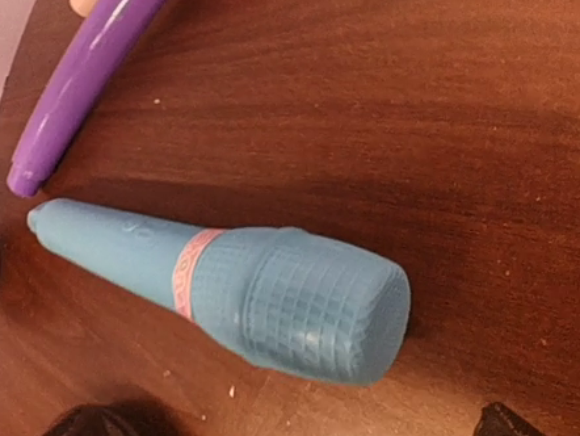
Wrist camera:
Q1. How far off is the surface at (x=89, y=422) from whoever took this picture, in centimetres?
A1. The camera is 8.6 cm from the surface at (x=89, y=422).

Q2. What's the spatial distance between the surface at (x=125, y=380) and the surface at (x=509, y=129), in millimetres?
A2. Roughly 208 mm in a straight line.

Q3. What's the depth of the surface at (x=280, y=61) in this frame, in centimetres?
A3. It's roughly 18.7 cm from the lens.

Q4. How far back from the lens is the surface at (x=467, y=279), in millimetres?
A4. Looks like 133 mm.

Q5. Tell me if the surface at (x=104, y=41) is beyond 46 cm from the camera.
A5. No.

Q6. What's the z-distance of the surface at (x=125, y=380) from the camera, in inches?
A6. The depth is 8.2 in.

